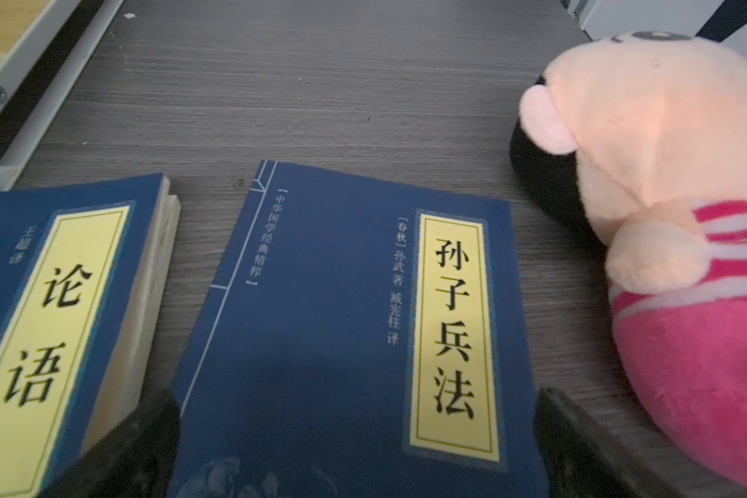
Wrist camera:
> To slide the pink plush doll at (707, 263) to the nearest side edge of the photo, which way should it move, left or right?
right
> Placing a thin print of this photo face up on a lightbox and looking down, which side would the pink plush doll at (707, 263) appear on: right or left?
right
